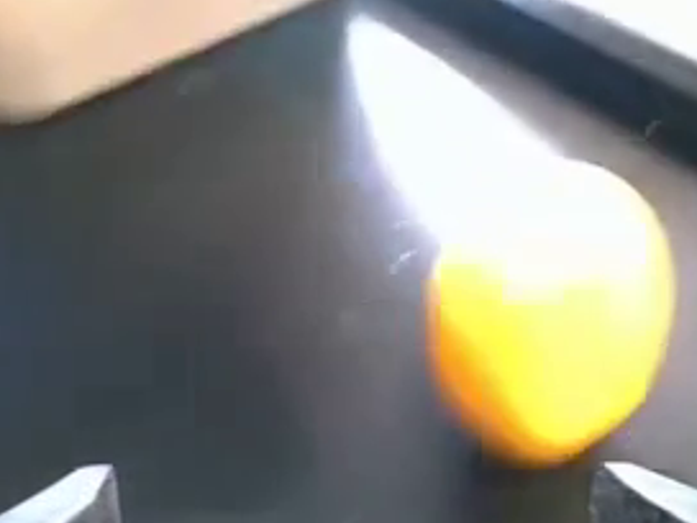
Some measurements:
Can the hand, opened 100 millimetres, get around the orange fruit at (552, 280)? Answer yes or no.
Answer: yes
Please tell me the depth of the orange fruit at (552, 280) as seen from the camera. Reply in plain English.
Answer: The range from the camera to the orange fruit at (552, 280) is 0.185 metres.
